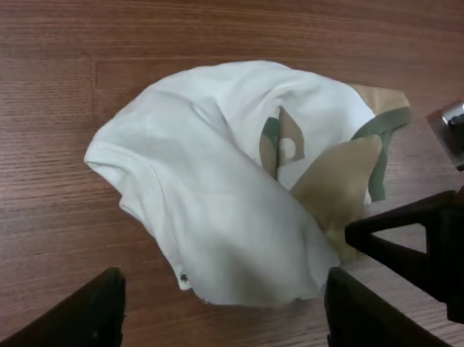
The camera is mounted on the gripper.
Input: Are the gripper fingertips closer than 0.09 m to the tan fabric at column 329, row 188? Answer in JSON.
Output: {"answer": false}
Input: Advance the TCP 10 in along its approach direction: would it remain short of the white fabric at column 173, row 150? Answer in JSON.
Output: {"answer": false}
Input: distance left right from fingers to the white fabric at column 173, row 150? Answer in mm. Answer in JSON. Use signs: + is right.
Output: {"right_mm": -35}
